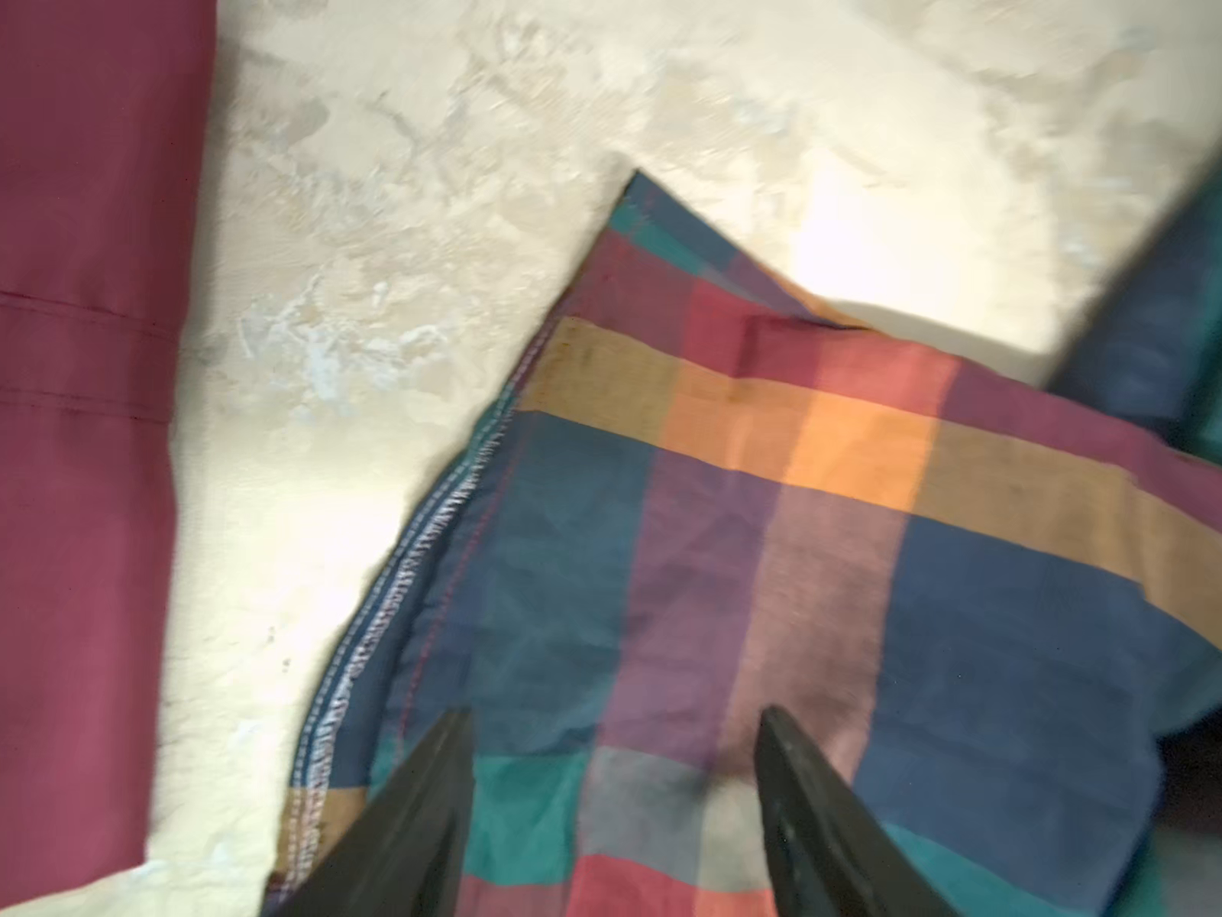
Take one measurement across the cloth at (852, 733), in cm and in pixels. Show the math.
Actual size ≈ 28.1 cm
Edges: (414, 519), (1126, 868)
Size in the image = √((1126 - 414)² + (868 - 519)²) = 793 px
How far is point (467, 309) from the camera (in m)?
0.185
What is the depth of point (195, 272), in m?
0.168
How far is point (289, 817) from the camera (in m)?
0.169
